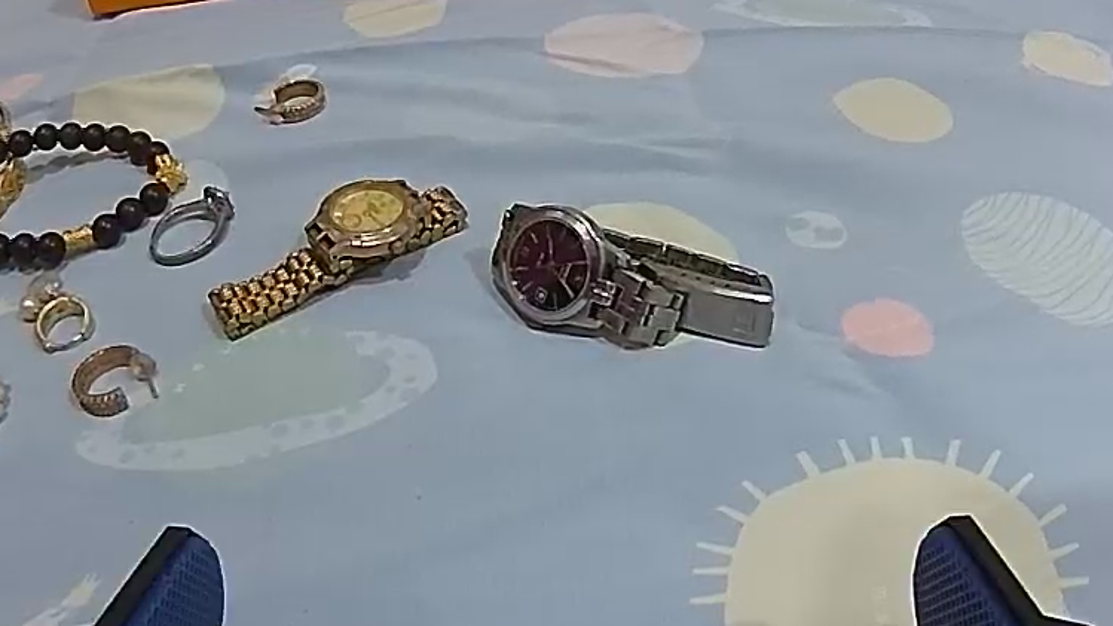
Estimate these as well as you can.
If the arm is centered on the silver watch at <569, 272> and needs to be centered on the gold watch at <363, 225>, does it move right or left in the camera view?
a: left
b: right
a
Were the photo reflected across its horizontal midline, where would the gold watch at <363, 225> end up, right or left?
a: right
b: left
b
